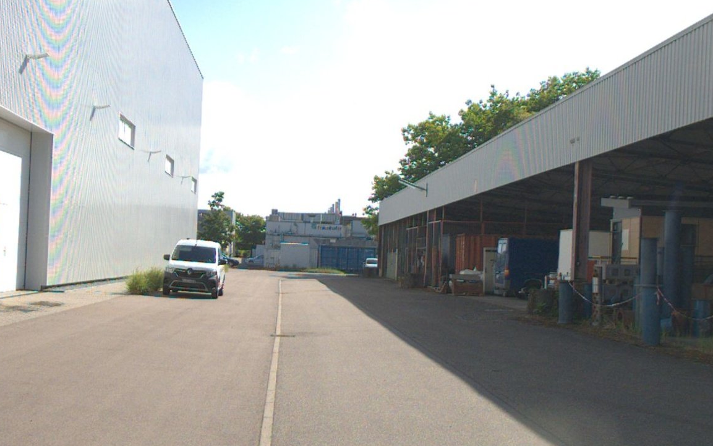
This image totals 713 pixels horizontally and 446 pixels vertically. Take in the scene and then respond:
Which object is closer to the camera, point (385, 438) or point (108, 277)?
point (385, 438)

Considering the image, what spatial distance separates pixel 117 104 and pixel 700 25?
84.8ft

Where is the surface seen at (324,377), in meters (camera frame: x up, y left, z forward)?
(-1.88, 0.40, 12.69)

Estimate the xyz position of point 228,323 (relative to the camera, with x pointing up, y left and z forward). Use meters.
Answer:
(-2.12, 2.82, 21.85)

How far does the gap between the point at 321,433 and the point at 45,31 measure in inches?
845

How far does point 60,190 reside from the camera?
29.8m

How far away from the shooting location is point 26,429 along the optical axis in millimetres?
7781

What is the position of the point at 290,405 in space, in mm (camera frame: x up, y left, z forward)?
(-1791, 678, 10211)

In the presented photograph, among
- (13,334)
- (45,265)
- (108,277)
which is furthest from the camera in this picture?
(108,277)

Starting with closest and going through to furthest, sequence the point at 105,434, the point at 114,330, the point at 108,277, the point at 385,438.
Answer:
the point at 105,434, the point at 385,438, the point at 114,330, the point at 108,277

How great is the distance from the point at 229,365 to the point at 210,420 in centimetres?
474

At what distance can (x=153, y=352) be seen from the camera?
574 inches

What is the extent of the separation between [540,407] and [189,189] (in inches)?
2447

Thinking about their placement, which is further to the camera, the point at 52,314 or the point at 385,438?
the point at 52,314

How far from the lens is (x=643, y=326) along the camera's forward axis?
2085 cm

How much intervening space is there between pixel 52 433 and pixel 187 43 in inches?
2314

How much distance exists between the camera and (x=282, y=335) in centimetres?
2017

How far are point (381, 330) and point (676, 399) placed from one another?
406 inches

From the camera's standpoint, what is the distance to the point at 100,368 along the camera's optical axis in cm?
1216

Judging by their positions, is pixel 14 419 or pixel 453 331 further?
pixel 453 331

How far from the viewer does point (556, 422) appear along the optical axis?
375 inches

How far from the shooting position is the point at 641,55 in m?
21.8

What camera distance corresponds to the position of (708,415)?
33.8ft
